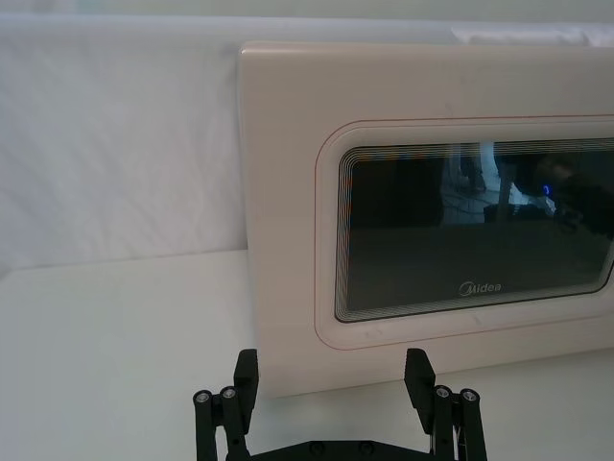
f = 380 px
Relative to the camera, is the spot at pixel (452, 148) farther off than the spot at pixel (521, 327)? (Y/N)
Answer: N.
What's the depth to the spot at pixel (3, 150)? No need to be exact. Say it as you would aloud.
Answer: Forty-three centimetres.
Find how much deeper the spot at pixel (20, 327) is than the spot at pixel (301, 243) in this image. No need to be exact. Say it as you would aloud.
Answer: Sixteen centimetres.
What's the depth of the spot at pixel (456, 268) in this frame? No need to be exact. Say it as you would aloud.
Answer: Twenty-seven centimetres.
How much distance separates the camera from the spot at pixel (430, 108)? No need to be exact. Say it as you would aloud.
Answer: Twenty-one centimetres.
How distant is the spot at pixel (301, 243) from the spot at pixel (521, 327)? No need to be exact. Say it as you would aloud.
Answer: Twenty centimetres.
